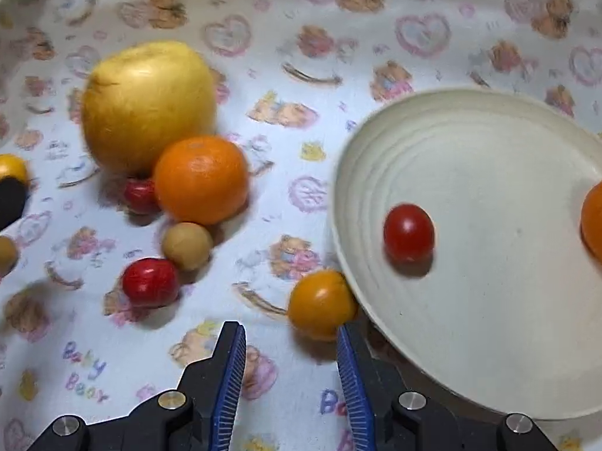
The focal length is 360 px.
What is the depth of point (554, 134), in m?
0.182
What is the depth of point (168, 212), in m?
0.174
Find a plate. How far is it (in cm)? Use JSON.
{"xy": [516, 321], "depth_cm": 13.4}
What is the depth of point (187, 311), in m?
0.163
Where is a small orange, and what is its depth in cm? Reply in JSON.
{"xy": [199, 175], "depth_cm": 16.3}
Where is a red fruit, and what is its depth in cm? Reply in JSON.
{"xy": [150, 281], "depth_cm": 15.0}
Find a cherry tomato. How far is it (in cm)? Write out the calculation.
Position in the image: (408, 228)
Opposite edges: (408, 203), (408, 261)
Size in pixels = 261 − 203 = 58 px
Real size ≈ 2.5 cm
Distance from the camera = focal length × real size ÷ size in pixels = 360 × 2.5 ÷ 58 = 15.5 cm
